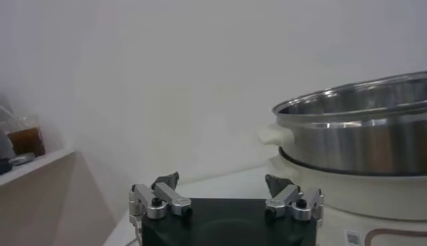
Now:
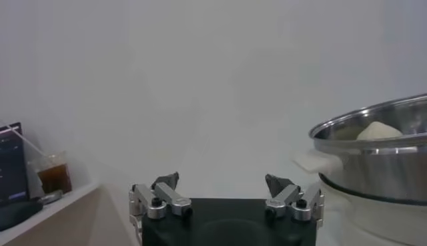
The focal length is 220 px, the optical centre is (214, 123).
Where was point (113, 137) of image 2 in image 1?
[88, 103]
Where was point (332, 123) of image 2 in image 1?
[297, 101]
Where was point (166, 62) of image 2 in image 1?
[144, 29]
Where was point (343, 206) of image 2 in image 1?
[292, 176]
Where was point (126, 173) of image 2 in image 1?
[101, 140]
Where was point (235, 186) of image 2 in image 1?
[207, 157]
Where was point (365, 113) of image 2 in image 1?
[328, 94]
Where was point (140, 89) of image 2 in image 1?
[116, 56]
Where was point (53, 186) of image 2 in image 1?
[25, 149]
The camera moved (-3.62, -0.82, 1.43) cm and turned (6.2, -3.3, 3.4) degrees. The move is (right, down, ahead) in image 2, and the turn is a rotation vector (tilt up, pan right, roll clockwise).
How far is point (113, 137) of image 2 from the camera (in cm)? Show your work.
Same point in image 1: (88, 103)
Lens distortion: small
Without the rotation = (88, 103) rotated by (-6.2, 3.3, -3.4) degrees = (104, 134)
Parallax in x = 104 - 113 = -9 px, too small to triangulate
Estimated depth ~ 68.8 cm
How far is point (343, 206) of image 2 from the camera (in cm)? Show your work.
Same point in image 1: (292, 176)
Lens distortion: small
Without the rotation = (292, 176) rotated by (-6.2, 3.3, -3.4) degrees = (313, 198)
Parallax in x = 313 - 343 = -30 px
Pixels from centre = 313 - 214 = 99 px
Depth = (focal length * move right - pixels from centre * move ahead) / parallax = (220 * (-3.62) - 99 * 1.43) / (-30) = (-796.4 - 141.57) / (-30) = -937.97 / (-30) = 31.3 cm
